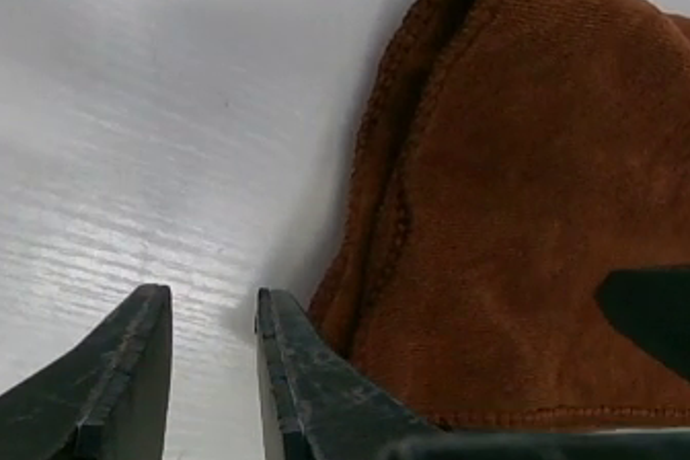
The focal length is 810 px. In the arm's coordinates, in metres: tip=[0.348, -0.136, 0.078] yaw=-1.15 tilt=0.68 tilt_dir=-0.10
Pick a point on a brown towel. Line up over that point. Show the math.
Brown towel: pixel (563, 132)
Where the gripper would land: (123, 204)
Error right in the picture: about 0.133 m
Error up in the picture: about 0.011 m
Picture right, in the arm's axes = (cos(yaw), sin(yaw)) = (cos(-1.15), sin(-1.15)) = (0.408, -0.913)
Picture up, in the arm's axes = (-sin(yaw), cos(yaw)) = (0.913, 0.408)
Move = error right * picture right + error up * picture up = 0.133 * (0.408, -0.913) + 0.011 * (0.913, 0.408) = (0.064, -0.117) m
Goal = tip + move = (0.348, -0.136) + (0.064, -0.117) = (0.412, -0.253) m
Length of the move = sqrt(0.064^2 + (-0.117)^2) = 0.133 m
Lined up before moving (within 0.02 m)? 0.133 >= 0.02, so no
